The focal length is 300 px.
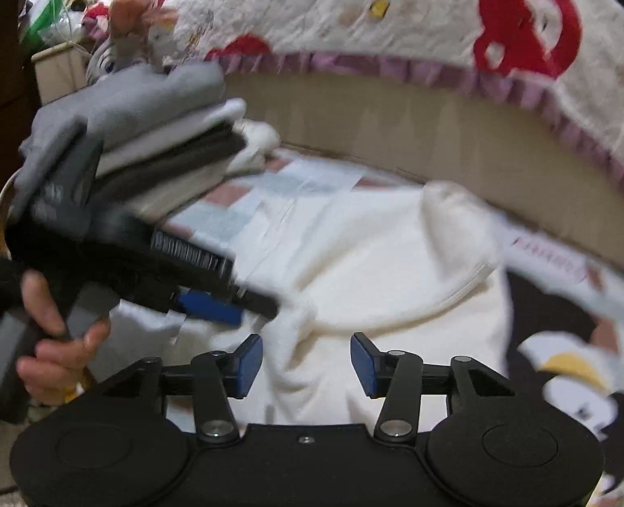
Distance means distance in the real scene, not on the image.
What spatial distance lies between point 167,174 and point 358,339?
0.381m

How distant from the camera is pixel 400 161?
1.728ft

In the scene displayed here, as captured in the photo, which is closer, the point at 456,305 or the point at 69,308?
the point at 69,308

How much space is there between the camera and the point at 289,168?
54.7cm

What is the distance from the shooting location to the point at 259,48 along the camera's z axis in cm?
49.7

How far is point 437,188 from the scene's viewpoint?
0.950ft

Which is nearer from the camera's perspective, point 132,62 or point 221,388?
point 221,388

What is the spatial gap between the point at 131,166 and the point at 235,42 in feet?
1.261

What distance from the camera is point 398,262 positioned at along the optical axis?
0.260 metres

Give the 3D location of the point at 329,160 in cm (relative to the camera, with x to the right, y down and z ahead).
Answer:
(3.6, -18.7, 58.2)

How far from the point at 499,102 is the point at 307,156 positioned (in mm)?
387

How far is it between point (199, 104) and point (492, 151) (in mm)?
483

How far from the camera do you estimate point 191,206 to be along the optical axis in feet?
1.449

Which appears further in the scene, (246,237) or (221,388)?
(246,237)

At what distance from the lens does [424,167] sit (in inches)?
20.05

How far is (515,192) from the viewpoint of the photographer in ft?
1.431

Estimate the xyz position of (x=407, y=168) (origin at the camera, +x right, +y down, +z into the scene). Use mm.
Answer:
(178, -160, 526)

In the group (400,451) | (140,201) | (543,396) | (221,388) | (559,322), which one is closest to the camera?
(400,451)

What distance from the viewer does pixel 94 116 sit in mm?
263

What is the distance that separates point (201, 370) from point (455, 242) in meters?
0.219

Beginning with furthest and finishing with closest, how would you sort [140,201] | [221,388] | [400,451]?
[140,201] > [221,388] > [400,451]

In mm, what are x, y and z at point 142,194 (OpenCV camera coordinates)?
(-230, -85, 359)

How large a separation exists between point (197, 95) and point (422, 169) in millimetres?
403
